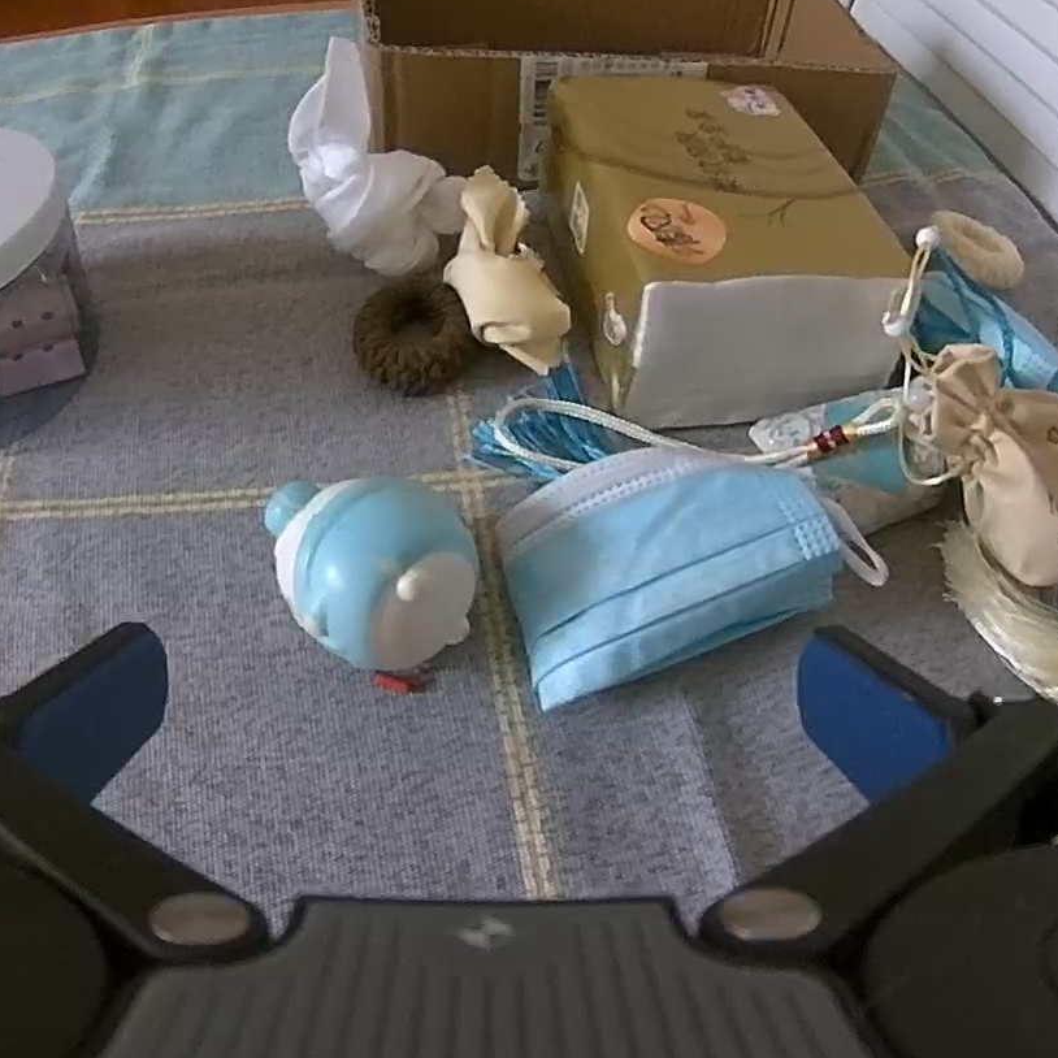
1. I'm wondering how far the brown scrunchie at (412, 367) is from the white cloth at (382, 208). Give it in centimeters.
6 cm
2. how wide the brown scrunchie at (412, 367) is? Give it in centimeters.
4 cm
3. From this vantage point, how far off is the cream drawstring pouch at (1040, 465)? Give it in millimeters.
246 mm
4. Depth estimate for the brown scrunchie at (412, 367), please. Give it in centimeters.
30 cm
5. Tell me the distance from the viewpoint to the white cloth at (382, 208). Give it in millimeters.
321 mm
